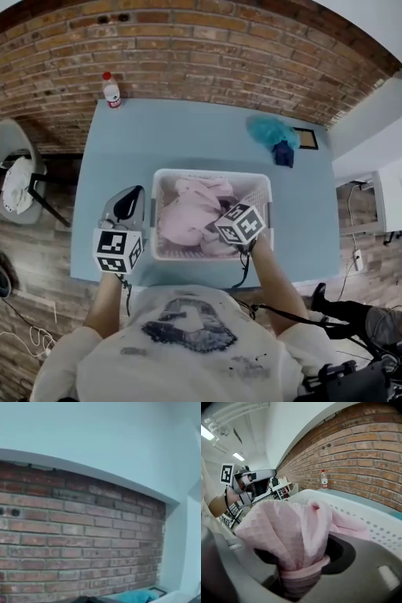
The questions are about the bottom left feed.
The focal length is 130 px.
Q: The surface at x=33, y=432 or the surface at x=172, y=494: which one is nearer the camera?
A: the surface at x=33, y=432
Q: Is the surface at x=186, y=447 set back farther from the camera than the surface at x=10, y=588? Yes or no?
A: yes
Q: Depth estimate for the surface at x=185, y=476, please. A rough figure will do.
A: 94 cm
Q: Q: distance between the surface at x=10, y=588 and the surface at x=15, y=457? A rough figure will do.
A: 59 cm
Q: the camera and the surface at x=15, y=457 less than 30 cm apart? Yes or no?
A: no
